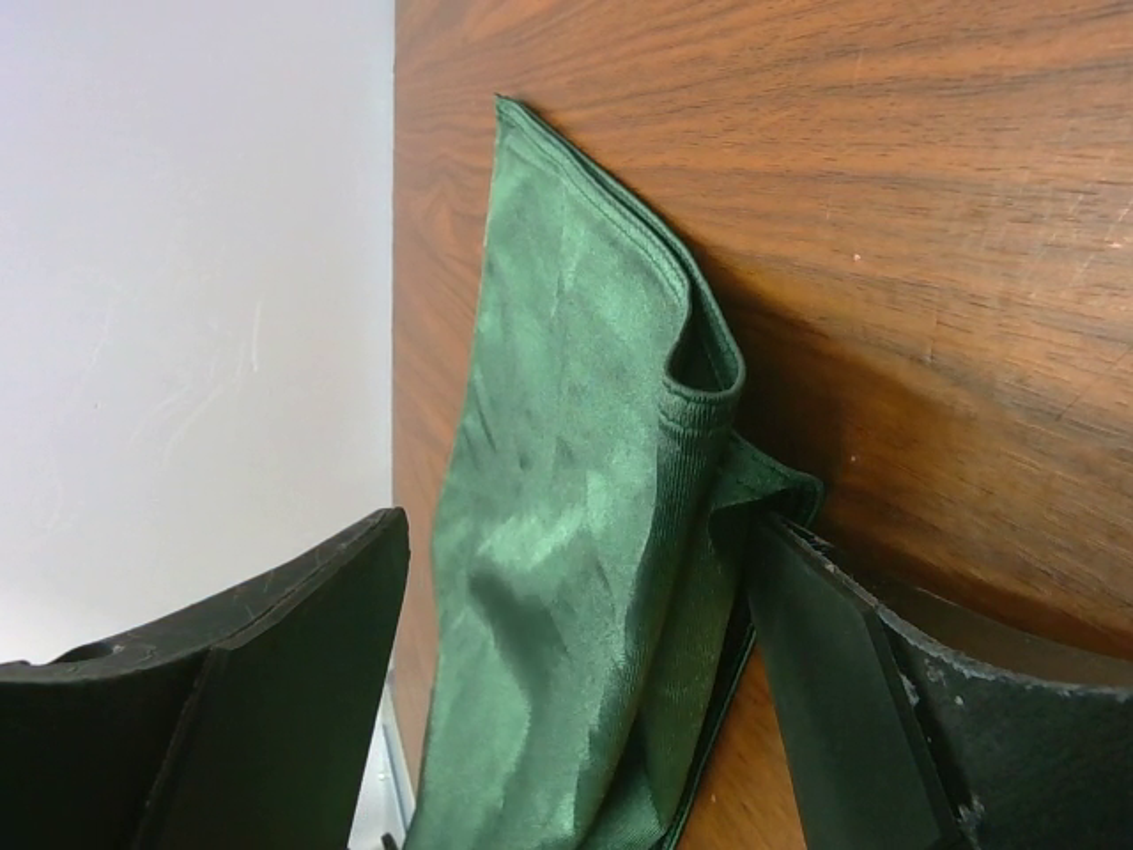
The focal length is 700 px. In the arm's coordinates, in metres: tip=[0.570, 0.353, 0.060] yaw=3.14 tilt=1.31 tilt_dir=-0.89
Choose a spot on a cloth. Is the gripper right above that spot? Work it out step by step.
Cloth: pixel (604, 487)
Spot straight below the gripper: (711, 510)
Offset right in the picture ≈ -0.059 m
Offset up in the picture ≈ 0.000 m
Picture right, in the arm's axes = (cos(yaw), sin(yaw)) = (cos(3.14), sin(3.14)) = (-1.000, 0.002)
Picture up, in the arm's axes = (-sin(yaw), cos(yaw)) = (-0.002, -1.000)
Move = offset right × picture right + offset up × picture up = -0.059 × (-1.000, 0.002) + 0.000 × (-0.002, -1.000) = (0.059, 0.000) m
Goal = tip + move = (0.570, 0.353) + (0.059, 0.000) = (0.629, 0.353) m
Distance to move = √(0.059² + 0.000²) = 0.059 m
Lined up (within 0.02 m)? 0.059 ≥ 0.02, so no
